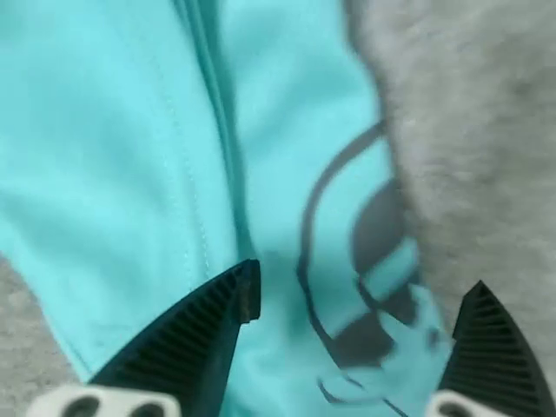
Q: For this image, is the teal shirt at (129, 174) less than 20 cm away from the camera? (yes/no)
A: Yes.
Q: Can you tell how far the spot at (538, 22) is from the camera?
A: Roughly 11.4 cm.
Q: How far do you reckon the spot at (148, 354) is from the spot at (228, 211)?
A: Roughly 5.2 cm.
Q: Less than 10 cm between the lens and the spot at (148, 354)? (yes/no)
A: Yes.
Q: How far does the spot at (317, 215) sit from the teal shirt at (129, 174)?
A: Roughly 6.1 cm.
Q: Give the depth of the spot at (86, 161) relative to the camera.
A: Roughly 12.2 cm.
Q: Depth to the spot at (317, 215), please.
A: Roughly 12.6 cm.
Q: how far is it the spot at (391, 139) to the spot at (487, 229)
A: Roughly 5.0 cm.
